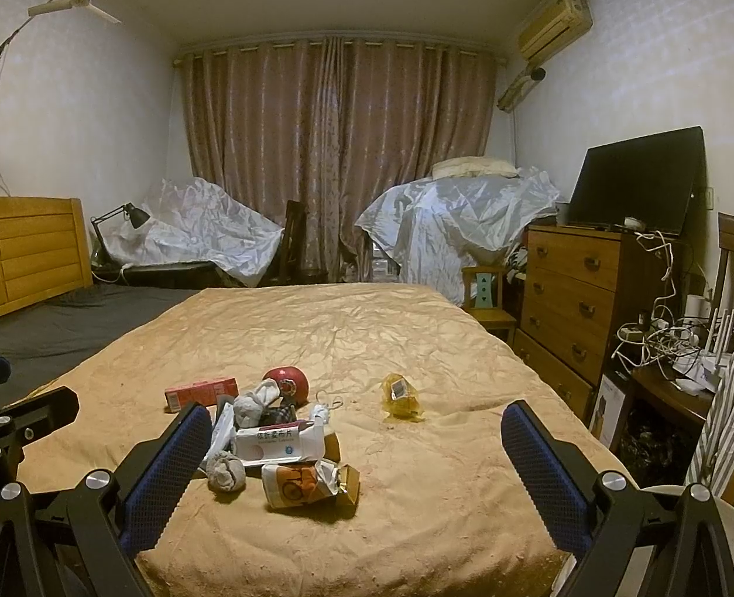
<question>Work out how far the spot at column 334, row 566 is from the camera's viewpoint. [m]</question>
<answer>approx. 0.273 m</answer>
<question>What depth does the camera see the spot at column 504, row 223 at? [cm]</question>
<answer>approx. 207.9 cm</answer>
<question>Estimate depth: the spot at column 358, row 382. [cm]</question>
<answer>approx. 68.3 cm</answer>
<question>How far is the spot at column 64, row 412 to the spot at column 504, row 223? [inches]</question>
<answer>approx. 88.9 in</answer>
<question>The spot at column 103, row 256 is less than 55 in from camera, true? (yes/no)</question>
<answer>no</answer>
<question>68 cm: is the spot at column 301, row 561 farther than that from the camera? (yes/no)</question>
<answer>no</answer>
